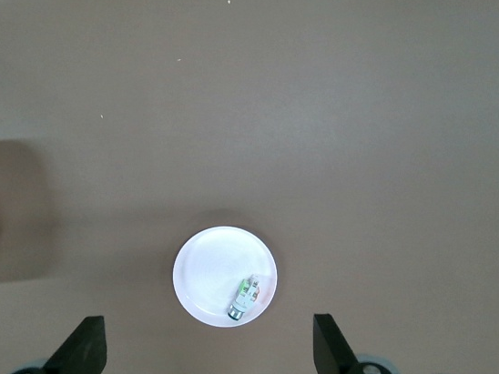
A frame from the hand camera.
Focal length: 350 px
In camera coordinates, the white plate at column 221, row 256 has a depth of 24.9 inches.
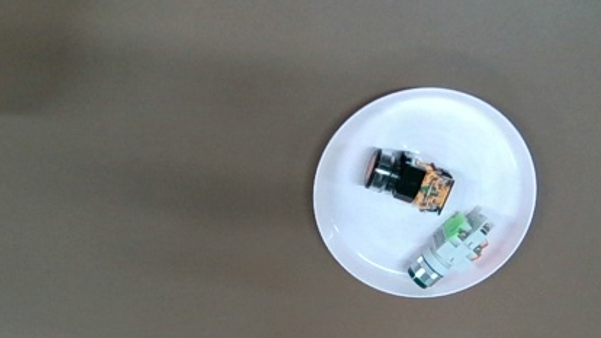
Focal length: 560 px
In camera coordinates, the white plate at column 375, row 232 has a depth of 19.5 inches.
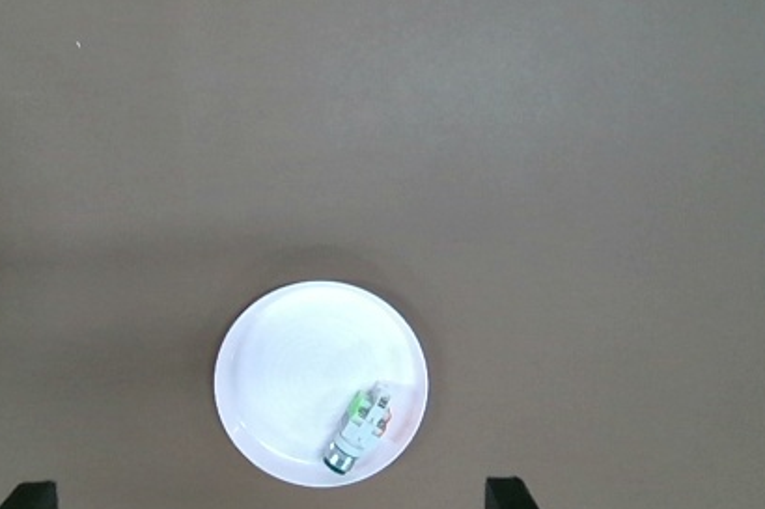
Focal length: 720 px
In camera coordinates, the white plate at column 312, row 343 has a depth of 24.9 inches.
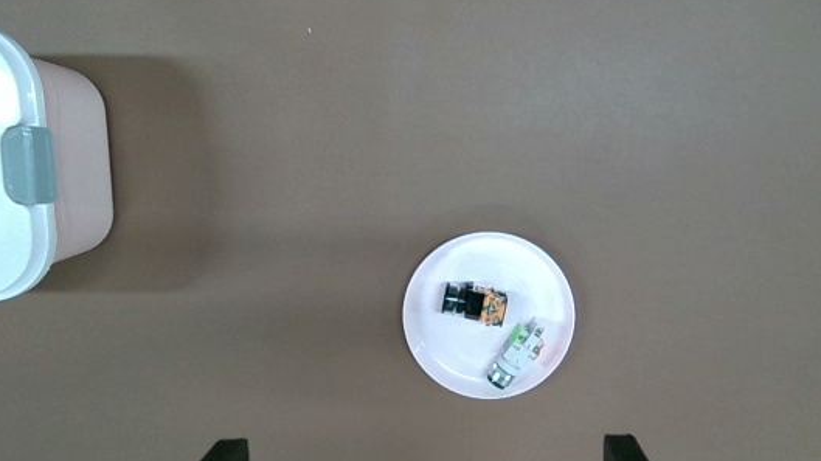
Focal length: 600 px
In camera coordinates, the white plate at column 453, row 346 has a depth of 26.2 inches.
